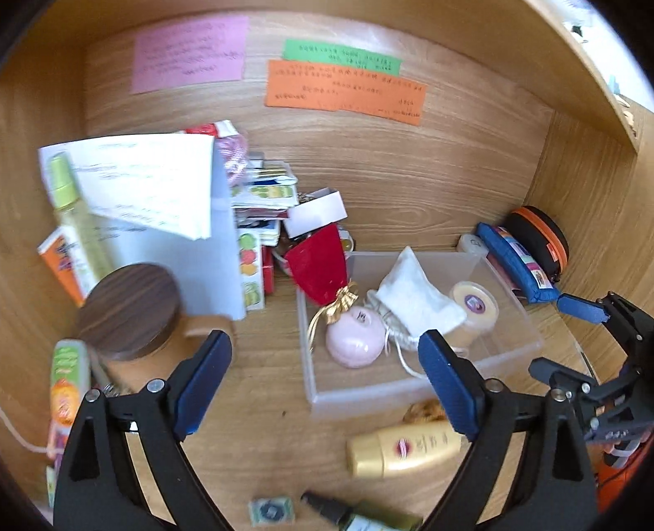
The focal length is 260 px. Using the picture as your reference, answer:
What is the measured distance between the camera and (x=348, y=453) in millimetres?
174

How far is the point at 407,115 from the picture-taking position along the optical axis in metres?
0.289

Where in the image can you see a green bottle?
(73, 215)

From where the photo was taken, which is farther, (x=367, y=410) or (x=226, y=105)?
(x=226, y=105)

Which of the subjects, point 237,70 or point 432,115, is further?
point 432,115

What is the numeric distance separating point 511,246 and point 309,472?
17.70 inches

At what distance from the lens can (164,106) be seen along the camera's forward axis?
0.705ft

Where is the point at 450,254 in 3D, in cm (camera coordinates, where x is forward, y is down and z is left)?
(30.2, -1.4, -16.0)

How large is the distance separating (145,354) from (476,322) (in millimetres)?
289

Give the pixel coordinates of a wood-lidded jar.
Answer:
(131, 310)

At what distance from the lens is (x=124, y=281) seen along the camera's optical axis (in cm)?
15.1

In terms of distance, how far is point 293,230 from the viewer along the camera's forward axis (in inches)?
11.29

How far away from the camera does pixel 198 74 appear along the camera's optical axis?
0.203 m

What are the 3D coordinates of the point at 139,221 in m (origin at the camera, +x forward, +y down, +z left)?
(0.150, -0.033, 0.140)

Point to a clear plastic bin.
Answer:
(359, 393)

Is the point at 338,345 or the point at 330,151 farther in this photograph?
the point at 330,151

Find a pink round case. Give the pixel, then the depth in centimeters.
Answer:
(353,339), 23.5 centimeters

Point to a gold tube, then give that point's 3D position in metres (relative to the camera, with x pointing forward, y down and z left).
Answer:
(403, 449), at (0.163, 0.152, -0.064)

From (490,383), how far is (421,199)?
0.361 meters

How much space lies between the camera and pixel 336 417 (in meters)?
0.206

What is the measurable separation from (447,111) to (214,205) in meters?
0.334

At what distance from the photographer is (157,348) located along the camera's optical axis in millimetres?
128

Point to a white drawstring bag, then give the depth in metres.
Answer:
(413, 297), 0.243 metres
